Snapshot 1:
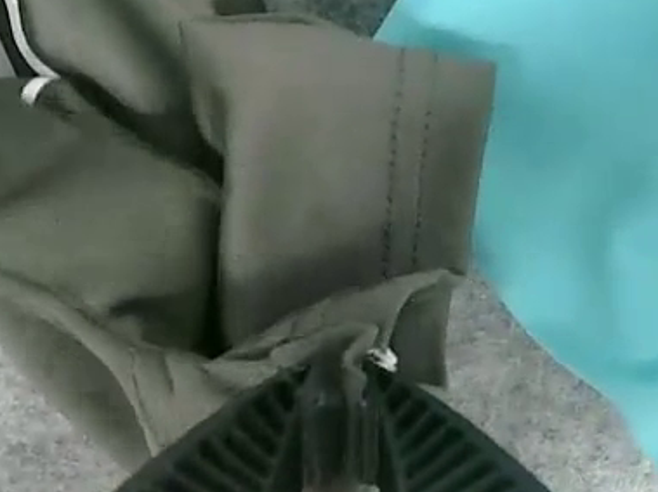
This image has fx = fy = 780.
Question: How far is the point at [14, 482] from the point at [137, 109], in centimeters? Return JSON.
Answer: {"estimate_cm": 12.1}

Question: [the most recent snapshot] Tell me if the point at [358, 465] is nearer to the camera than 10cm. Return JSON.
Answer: {"estimate": false}

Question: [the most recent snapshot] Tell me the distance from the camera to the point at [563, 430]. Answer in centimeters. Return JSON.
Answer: {"estimate_cm": 22.4}

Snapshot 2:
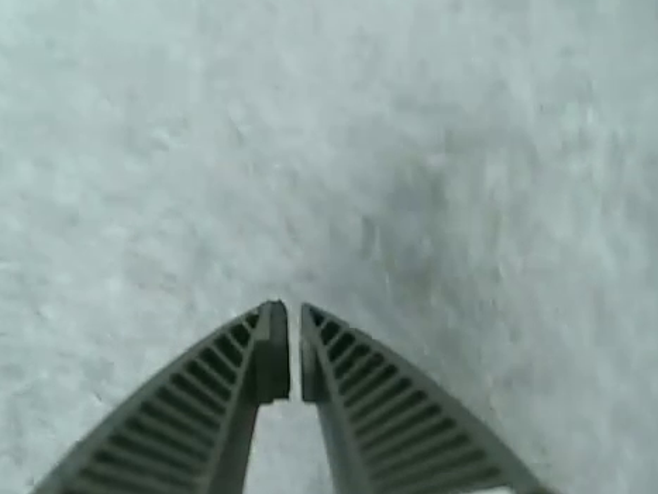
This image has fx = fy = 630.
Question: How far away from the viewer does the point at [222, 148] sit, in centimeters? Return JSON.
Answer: {"estimate_cm": 33.3}

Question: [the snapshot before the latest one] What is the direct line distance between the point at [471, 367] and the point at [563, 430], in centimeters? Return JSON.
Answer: {"estimate_cm": 3.5}

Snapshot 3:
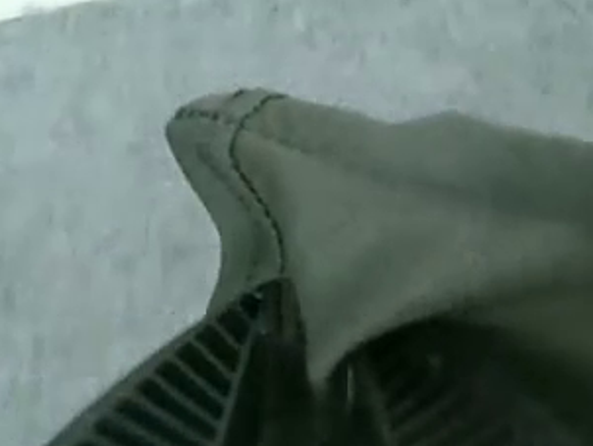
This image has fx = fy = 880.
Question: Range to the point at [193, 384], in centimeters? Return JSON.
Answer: {"estimate_cm": 11.0}

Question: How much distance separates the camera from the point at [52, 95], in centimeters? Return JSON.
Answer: {"estimate_cm": 48.2}

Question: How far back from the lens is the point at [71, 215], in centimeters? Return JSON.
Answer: {"estimate_cm": 42.7}

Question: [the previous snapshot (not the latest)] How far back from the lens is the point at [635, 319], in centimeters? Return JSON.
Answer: {"estimate_cm": 29.5}

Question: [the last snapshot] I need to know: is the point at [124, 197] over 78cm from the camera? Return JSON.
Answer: {"estimate": false}

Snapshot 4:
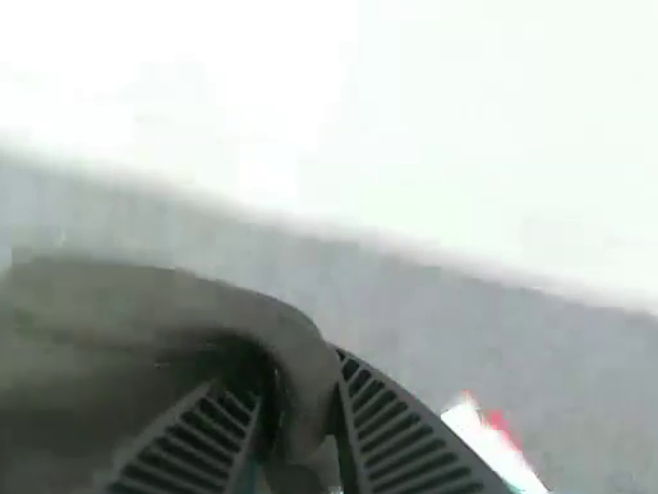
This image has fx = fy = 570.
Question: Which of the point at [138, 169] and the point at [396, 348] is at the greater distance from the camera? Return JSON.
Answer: {"estimate": "point at [138, 169]"}

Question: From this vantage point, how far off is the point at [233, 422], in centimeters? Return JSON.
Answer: {"estimate_cm": 10.0}

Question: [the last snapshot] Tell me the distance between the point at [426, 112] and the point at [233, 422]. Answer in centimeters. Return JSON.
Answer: {"estimate_cm": 51.4}

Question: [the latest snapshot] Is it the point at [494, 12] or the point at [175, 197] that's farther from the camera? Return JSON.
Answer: {"estimate": "point at [175, 197]"}

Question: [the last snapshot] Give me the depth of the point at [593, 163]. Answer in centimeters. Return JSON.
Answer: {"estimate_cm": 60.0}

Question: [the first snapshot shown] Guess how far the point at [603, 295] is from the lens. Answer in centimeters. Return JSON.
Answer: {"estimate_cm": 16.7}

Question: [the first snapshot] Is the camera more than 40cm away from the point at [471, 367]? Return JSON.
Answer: {"estimate": false}

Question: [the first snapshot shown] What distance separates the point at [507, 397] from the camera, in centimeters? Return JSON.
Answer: {"estimate_cm": 22.1}

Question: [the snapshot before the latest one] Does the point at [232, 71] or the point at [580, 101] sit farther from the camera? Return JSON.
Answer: {"estimate": "point at [232, 71]"}

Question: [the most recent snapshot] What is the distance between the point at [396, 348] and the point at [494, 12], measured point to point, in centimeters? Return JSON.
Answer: {"estimate_cm": 31.7}

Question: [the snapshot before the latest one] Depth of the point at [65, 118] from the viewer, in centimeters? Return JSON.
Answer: {"estimate_cm": 46.8}

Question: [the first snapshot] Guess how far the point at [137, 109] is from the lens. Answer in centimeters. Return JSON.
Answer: {"estimate_cm": 17.6}

